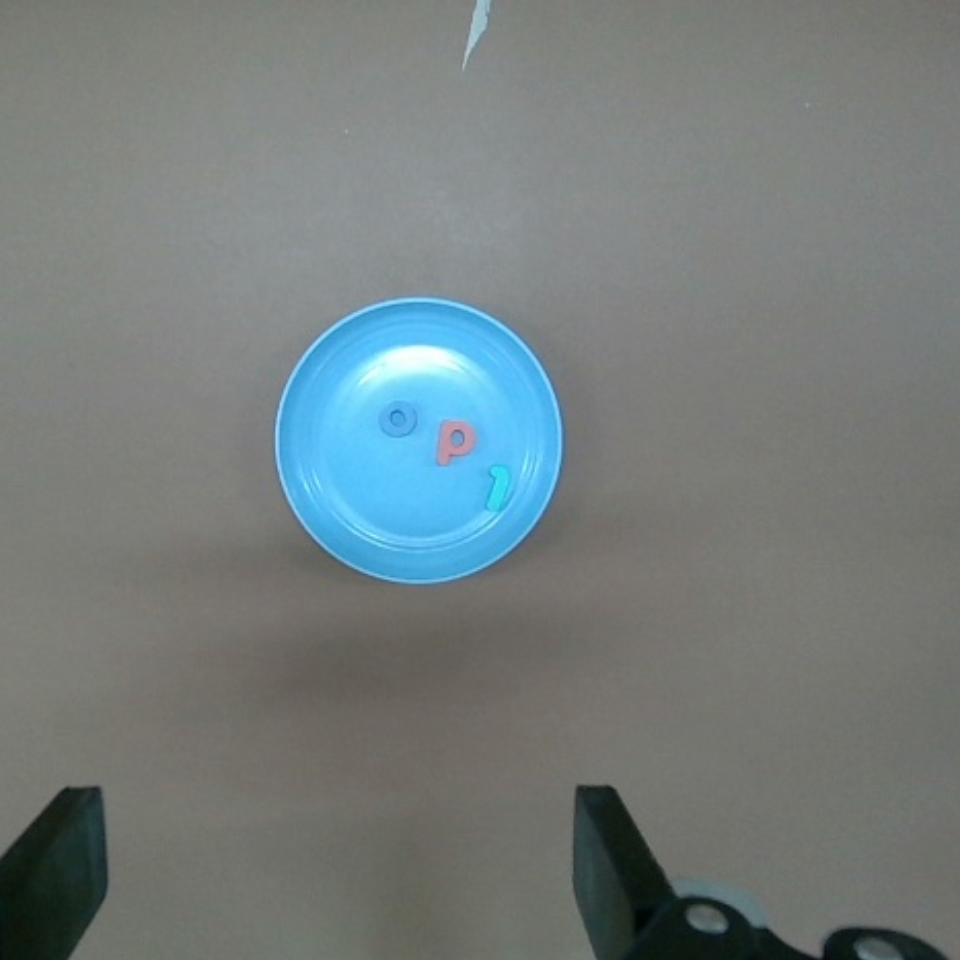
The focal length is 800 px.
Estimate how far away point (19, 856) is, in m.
0.123
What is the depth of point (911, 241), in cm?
54.4
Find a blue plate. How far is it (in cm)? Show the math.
Pixel: (420, 412)
Opposite edges: (276, 440), (560, 440)
Apparent size = 560 - 276 = 284 px
Actual size ≈ 19.5 cm
Distance from the camera = focal length * actual size / apparent size = 800 * 19.5 / 284 = 54.9 cm
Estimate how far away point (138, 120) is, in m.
0.536
